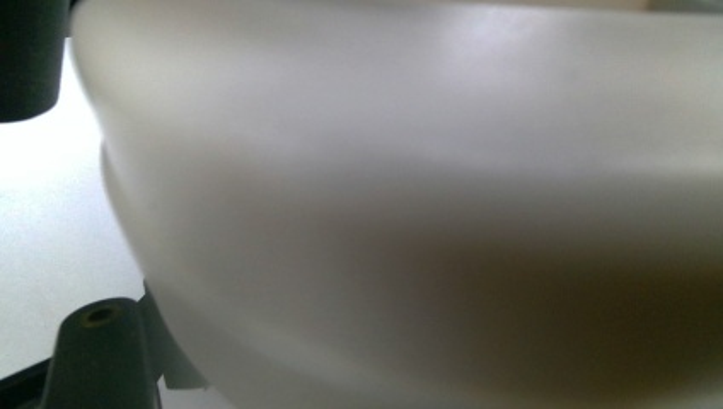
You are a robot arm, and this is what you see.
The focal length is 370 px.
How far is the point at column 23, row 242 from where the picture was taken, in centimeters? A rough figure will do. around 15 centimeters
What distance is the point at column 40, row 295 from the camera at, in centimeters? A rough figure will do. around 14 centimeters
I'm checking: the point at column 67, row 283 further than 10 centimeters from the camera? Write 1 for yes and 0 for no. 1
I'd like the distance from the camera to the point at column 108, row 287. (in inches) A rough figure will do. around 6 inches
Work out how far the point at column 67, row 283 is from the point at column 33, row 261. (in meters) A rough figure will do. around 0.02 meters
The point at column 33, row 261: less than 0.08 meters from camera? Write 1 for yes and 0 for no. 0
